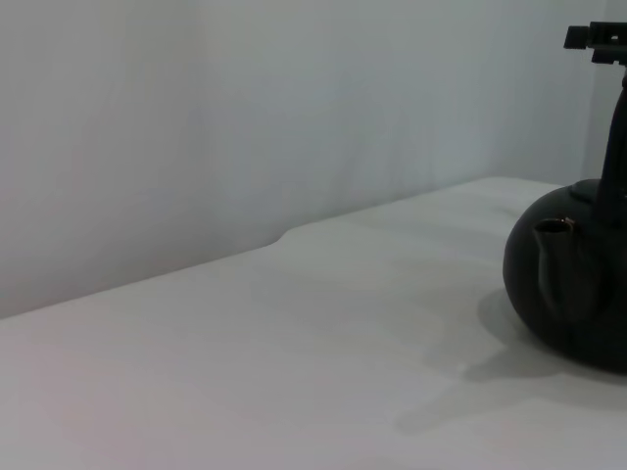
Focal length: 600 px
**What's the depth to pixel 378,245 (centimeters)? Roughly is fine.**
56 cm

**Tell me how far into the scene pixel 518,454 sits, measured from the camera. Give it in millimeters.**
295 mm

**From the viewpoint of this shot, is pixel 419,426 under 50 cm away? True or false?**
true

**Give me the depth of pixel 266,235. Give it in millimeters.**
578 mm

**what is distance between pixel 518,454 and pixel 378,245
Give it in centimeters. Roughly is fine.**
29 cm

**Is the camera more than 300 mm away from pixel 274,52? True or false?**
true

